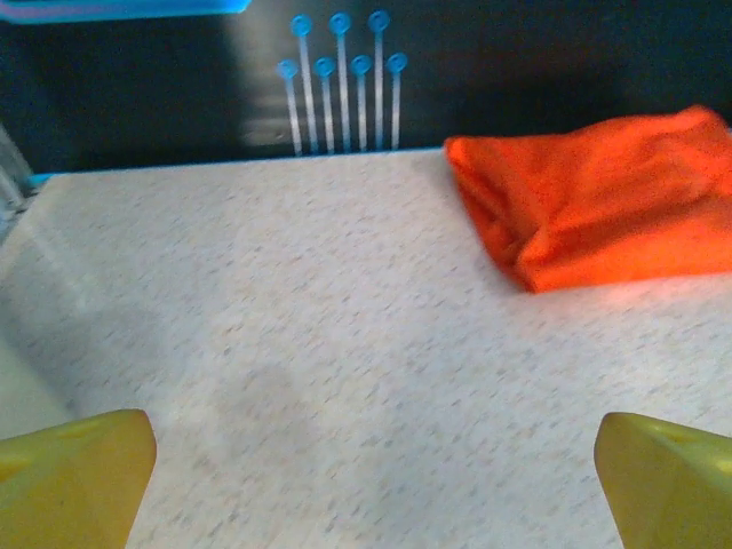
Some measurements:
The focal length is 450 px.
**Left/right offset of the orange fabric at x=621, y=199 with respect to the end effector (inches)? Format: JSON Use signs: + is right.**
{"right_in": 8.3}

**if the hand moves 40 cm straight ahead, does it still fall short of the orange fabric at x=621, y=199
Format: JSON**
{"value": false}

